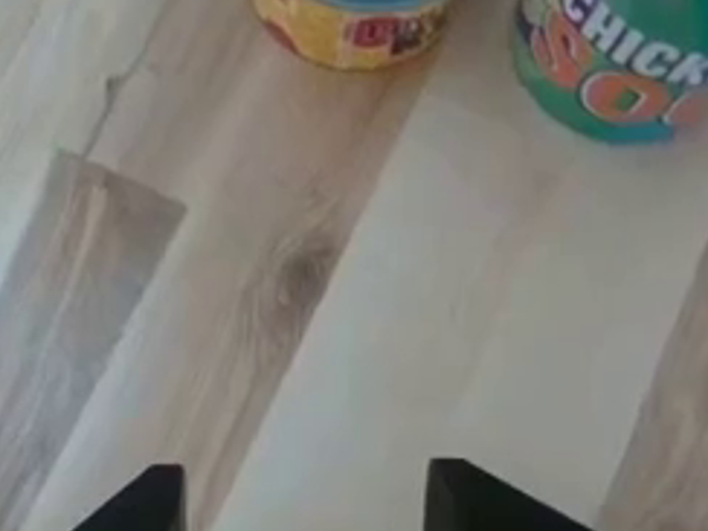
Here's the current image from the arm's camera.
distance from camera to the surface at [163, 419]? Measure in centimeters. Roughly 23.9cm
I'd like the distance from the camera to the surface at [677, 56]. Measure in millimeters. Roughly 228mm
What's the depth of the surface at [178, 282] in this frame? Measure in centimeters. Roughly 25.0cm
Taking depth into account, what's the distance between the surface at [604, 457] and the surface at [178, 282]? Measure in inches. Roughly 4.7in
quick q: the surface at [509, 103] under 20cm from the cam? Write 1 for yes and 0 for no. 0
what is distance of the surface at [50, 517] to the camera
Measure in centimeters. Roughly 22.9cm
